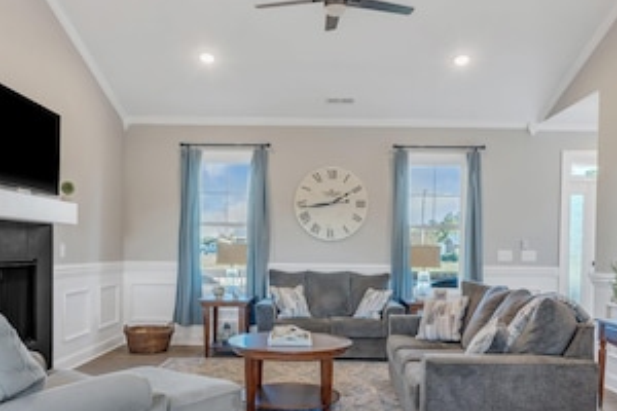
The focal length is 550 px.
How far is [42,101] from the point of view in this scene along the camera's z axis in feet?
16.0

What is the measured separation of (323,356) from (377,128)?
12.4 ft

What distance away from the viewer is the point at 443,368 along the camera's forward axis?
2.96 metres

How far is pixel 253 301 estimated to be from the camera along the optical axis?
6.14 metres

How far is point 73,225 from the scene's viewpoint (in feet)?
17.6

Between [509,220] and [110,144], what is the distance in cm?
474

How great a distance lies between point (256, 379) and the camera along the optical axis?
382 cm

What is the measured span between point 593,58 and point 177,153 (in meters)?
4.58

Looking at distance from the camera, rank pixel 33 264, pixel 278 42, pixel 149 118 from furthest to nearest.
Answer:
pixel 149 118 > pixel 278 42 > pixel 33 264

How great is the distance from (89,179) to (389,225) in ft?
11.2

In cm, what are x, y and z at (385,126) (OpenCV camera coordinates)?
(93, -91, 678)

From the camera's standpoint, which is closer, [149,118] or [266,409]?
[266,409]

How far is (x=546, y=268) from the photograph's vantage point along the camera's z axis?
658cm

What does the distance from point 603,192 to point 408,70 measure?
224 cm

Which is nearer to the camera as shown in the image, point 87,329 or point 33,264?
point 33,264

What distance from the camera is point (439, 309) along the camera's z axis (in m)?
4.63

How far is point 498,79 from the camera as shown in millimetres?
5960

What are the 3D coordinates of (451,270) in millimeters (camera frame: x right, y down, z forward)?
(1765, 830, 6748)

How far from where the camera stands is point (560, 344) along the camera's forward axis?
120 inches

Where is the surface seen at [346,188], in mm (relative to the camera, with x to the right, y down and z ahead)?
(464, -174, 6745)

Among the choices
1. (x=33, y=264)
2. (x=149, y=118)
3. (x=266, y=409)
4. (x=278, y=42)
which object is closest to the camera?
(x=266, y=409)

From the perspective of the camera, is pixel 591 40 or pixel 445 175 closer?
pixel 591 40

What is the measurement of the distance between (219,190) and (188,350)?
1.99 m
